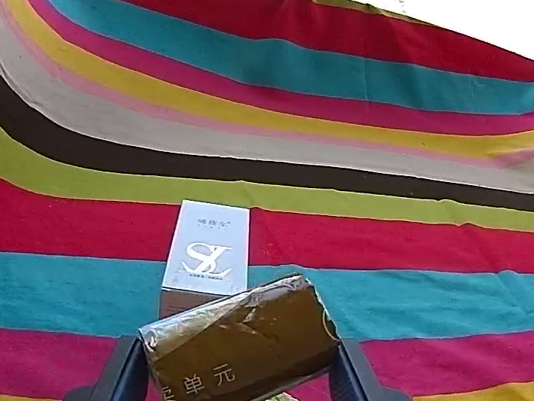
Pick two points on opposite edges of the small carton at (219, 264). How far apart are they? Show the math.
Actual size ≈ 4.1 cm
Edge pixels: (168, 258), (247, 268)
Apparent size = √((247 - 168)² + (268 - 258)²) = 80 px
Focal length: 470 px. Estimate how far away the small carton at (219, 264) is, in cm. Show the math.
Depth = focal length × actual size / apparent size = 470 × 4.1 / 80 = 24.1 cm
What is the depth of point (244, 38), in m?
0.541
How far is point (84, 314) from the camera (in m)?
0.237
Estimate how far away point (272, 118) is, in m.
0.509
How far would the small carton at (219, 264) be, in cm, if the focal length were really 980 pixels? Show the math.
Depth = focal length × actual size / apparent size = 980 × 4.1 / 80 = 50.2 cm
